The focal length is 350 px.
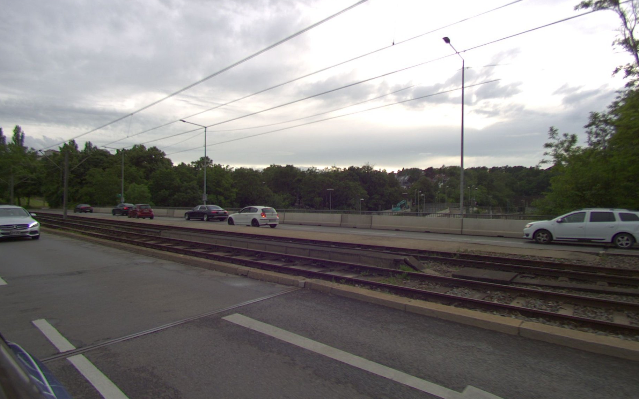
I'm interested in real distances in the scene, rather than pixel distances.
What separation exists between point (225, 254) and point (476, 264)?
316 inches

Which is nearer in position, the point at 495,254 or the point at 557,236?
the point at 495,254

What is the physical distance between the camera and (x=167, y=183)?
73.4 meters

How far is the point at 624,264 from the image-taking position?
9.58 meters

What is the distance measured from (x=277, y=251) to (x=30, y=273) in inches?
248

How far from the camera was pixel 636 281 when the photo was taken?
804 centimetres

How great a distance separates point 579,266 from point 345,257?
21.0 feet

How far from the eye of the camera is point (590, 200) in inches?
687

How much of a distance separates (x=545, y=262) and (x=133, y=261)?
12.2 m

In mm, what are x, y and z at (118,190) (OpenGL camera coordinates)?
(-41534, 1843, -71488)

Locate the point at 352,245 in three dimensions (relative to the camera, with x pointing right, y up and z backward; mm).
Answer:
(1397, -1868, -14713)

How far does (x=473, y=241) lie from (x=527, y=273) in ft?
34.8

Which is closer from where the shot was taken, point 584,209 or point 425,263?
point 425,263

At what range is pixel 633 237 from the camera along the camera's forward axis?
517 inches

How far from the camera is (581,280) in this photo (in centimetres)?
758

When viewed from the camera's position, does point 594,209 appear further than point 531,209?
No

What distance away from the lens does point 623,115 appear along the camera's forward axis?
18.2m

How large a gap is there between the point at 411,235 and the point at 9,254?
750 inches

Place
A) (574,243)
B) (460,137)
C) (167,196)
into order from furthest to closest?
(167,196) > (460,137) > (574,243)

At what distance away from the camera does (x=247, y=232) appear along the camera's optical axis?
2091cm

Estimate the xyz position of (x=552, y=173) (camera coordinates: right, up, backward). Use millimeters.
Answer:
(14573, 1614, -21927)

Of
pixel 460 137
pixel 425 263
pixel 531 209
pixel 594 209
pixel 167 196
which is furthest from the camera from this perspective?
pixel 167 196

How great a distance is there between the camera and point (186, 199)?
71.9 meters
